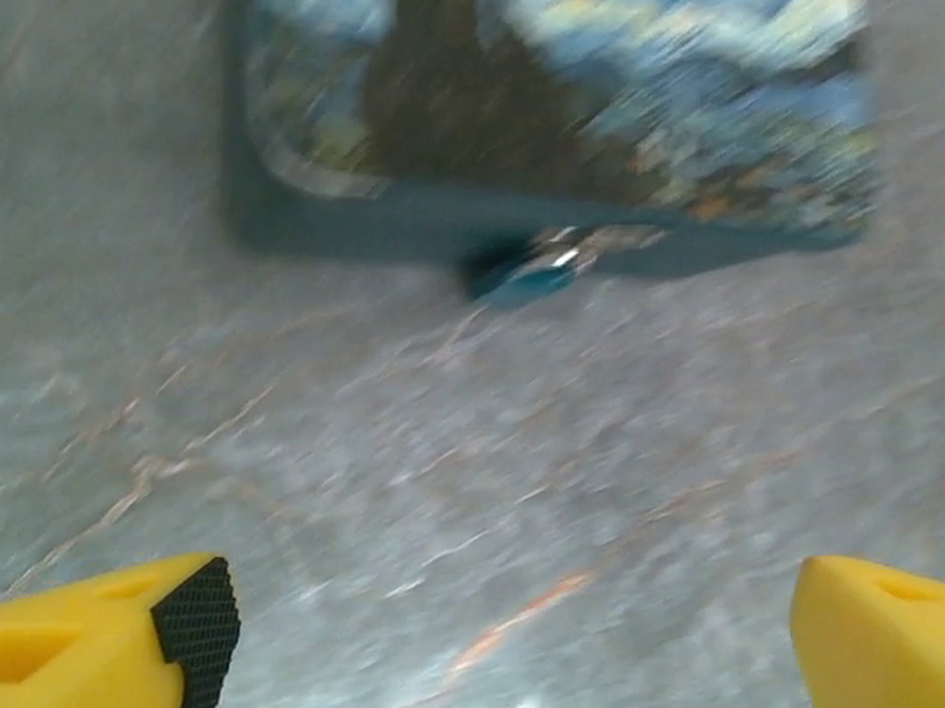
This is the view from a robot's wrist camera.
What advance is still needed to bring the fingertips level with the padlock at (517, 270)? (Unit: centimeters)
11.3 centimeters
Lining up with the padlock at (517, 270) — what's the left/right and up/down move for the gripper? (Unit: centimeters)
0.1 centimeters right and 0.2 centimeters up
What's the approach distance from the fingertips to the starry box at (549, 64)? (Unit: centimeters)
9.3 centimeters
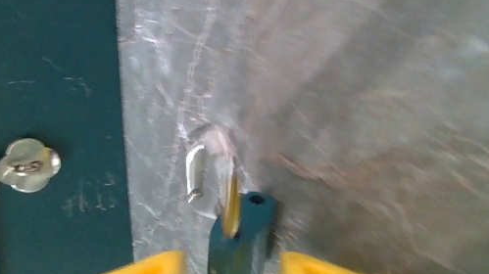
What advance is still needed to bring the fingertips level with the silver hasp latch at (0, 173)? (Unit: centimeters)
5.3 centimeters
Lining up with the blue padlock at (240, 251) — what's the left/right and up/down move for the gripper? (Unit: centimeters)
0.1 centimeters right and 0.3 centimeters up
